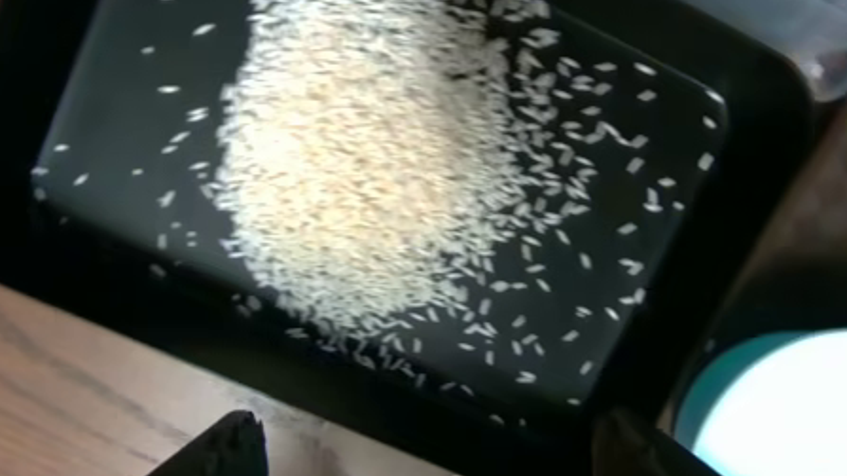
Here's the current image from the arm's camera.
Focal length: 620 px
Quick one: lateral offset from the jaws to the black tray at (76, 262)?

141 mm to the left.

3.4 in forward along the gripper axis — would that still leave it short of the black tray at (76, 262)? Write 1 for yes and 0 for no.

1

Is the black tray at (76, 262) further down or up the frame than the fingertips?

Up.

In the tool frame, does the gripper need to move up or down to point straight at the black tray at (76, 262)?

Down.

